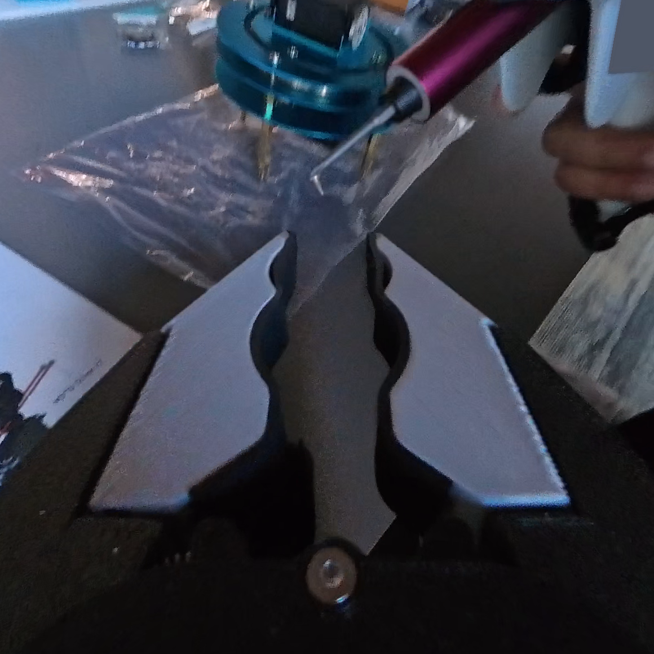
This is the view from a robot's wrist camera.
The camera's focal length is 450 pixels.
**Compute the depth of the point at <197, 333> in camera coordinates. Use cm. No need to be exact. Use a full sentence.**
Seen from the camera, the point at <197, 333> lies at a depth of 9 centimeters.

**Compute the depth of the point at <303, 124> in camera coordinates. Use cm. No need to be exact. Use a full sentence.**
Seen from the camera, the point at <303, 124> lies at a depth of 24 centimeters.

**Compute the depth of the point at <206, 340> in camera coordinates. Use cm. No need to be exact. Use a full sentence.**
Seen from the camera, the point at <206, 340> lies at a depth of 9 centimeters.

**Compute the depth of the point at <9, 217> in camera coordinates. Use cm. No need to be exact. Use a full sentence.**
Seen from the camera, the point at <9, 217> lies at a depth of 23 centimeters.

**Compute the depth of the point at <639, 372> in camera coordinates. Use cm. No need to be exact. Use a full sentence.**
Seen from the camera, the point at <639, 372> lies at a depth of 130 centimeters.

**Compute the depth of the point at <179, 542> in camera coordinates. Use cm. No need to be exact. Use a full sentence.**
Seen from the camera, the point at <179, 542> lies at a depth of 7 centimeters.

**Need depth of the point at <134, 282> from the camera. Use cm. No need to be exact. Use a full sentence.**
Relative to the camera, the point at <134, 282> sits at a depth of 22 centimeters.

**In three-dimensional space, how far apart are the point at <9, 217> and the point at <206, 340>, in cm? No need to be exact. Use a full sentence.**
Between the point at <9, 217> and the point at <206, 340>, the distance is 20 centimeters.

